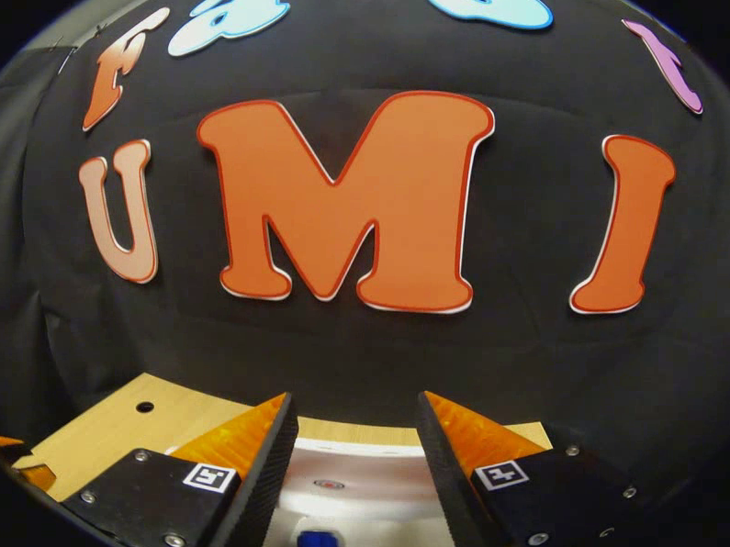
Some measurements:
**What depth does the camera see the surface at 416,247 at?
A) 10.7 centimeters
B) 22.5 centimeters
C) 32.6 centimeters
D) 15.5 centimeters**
C)

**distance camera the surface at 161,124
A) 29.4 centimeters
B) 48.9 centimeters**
A)

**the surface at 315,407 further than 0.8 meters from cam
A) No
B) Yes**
A)

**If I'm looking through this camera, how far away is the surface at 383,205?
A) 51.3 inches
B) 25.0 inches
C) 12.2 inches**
C)

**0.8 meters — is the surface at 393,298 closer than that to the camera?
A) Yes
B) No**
A)

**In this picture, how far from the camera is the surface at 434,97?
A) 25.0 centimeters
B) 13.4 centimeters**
A)

